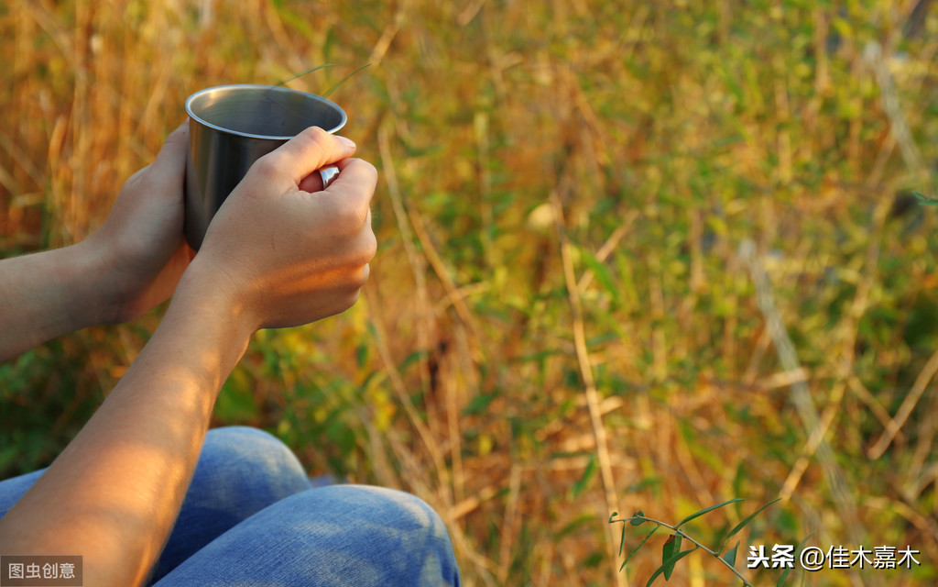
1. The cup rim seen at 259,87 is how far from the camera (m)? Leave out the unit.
0.552
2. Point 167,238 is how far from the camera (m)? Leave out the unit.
0.569
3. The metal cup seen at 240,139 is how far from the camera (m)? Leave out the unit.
0.503
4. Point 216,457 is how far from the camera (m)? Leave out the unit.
0.604
